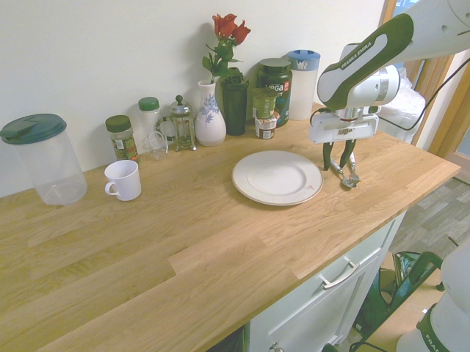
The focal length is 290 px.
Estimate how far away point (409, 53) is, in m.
0.469
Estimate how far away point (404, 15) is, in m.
0.459
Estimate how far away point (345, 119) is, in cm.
77.4
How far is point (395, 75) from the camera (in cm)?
62.2
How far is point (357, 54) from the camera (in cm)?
54.0
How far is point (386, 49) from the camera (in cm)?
48.0
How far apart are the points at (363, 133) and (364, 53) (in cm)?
33.7
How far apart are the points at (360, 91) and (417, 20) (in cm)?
18.2
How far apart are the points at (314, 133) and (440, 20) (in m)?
0.391
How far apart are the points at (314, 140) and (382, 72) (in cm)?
23.7
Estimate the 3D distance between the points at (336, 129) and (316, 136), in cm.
6.1
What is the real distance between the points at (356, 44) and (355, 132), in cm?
23.5
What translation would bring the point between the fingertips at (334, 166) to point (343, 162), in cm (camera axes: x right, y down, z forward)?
2.6, -1.3, -0.4
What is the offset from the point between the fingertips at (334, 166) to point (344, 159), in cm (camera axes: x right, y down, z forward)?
2.6, -2.2, -1.4
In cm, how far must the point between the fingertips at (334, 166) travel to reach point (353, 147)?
8.1
